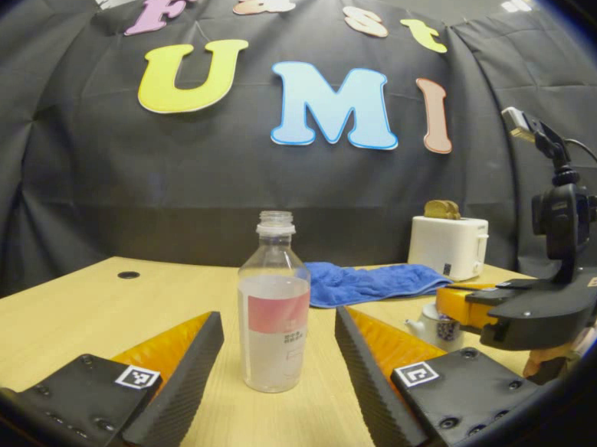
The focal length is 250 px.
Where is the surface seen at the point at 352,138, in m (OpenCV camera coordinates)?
(0.149, -0.250, 0.601)

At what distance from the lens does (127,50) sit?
1.608ft

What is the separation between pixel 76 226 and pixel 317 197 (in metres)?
0.776

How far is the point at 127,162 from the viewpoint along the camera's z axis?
546 millimetres

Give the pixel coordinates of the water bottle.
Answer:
(273,340)

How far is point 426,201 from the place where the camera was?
2.100 ft

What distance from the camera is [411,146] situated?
24.43 inches

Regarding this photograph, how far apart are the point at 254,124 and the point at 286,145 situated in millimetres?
105

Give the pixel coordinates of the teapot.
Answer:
(437, 327)

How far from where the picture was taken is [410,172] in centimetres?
62.6

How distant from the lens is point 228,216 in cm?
59.0

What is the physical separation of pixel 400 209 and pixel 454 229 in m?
0.168

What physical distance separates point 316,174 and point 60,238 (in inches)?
35.38

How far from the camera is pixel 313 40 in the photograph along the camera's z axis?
54.7 centimetres

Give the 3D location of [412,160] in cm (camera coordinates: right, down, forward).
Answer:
(33.1, -19.6, 62.4)

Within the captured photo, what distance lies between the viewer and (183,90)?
0.535 metres
